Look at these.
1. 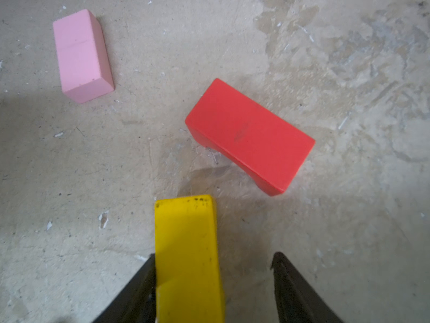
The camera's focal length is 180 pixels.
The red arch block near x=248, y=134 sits 9 cm from the camera.
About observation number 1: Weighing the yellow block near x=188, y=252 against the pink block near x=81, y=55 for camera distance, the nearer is the yellow block.
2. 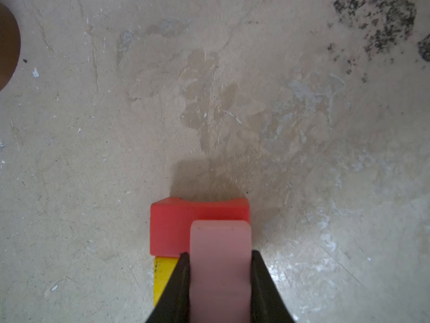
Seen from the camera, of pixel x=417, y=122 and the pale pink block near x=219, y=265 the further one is pixel x=417, y=122.
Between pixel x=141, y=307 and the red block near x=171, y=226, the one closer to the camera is the red block near x=171, y=226.
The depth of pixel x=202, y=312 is 8 cm.
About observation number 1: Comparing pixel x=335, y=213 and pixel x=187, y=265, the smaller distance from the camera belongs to pixel x=187, y=265.
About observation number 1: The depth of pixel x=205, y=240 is 8 cm.
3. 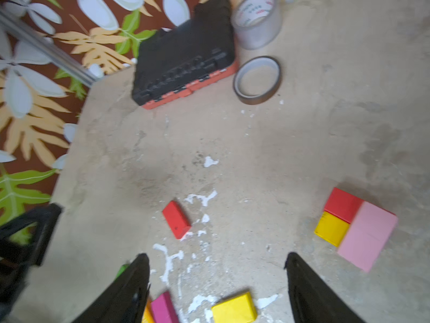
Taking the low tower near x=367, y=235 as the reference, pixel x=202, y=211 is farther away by 14 cm.
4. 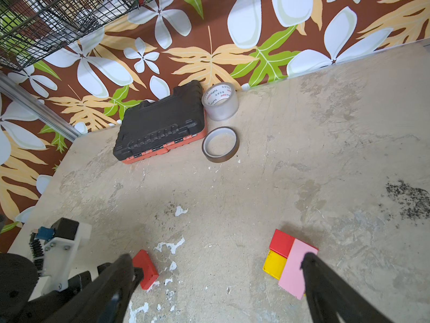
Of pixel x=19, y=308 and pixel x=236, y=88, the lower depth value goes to pixel x=19, y=308.
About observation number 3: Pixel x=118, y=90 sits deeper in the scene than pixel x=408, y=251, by 40 cm.
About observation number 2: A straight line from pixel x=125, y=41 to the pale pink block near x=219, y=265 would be 17 cm long.
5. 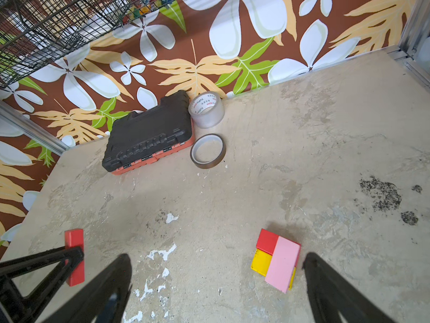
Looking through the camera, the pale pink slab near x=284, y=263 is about 25 cm away.
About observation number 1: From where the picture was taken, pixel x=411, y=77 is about 12 cm away.
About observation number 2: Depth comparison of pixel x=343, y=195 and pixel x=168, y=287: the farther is pixel x=343, y=195.
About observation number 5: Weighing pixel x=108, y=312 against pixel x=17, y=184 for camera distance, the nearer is pixel x=108, y=312.
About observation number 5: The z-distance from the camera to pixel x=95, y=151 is 66 cm.
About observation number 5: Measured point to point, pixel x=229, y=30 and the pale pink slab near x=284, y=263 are 48 cm apart.
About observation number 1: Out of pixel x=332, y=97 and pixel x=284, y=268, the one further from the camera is pixel x=332, y=97.
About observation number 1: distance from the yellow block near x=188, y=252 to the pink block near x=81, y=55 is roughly 14 cm
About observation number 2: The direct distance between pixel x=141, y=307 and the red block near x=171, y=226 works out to 8 cm.
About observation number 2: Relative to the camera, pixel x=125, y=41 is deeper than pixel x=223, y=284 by 7 cm.
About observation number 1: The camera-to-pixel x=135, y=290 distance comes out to 7 cm.
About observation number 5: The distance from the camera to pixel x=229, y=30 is 45 cm.
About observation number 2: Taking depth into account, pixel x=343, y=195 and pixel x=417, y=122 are 7 cm apart.
